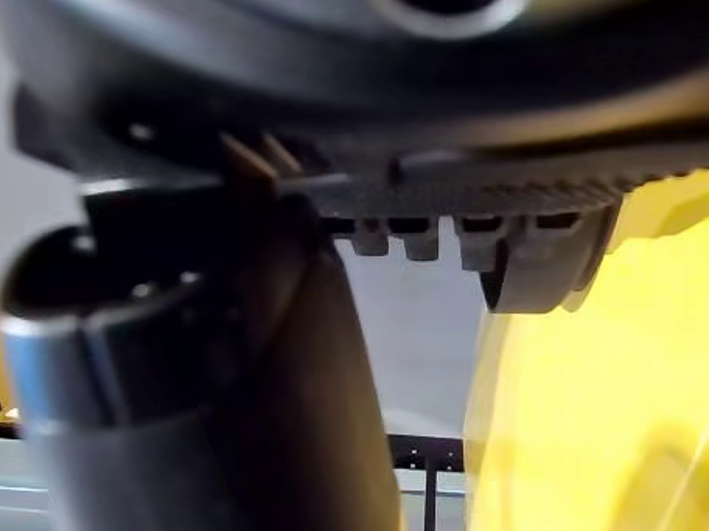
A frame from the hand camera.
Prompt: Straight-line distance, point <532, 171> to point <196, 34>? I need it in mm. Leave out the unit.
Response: 42

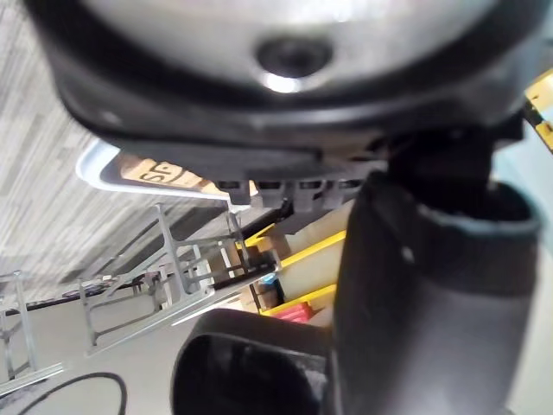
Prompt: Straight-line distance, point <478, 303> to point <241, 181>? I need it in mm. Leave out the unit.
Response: 80

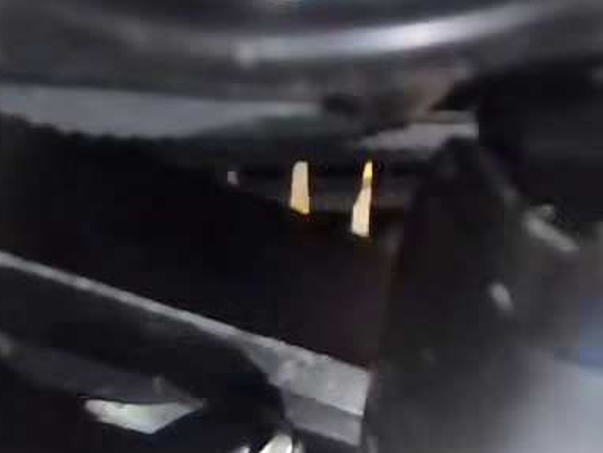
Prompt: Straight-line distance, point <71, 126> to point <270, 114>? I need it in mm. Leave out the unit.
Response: 27

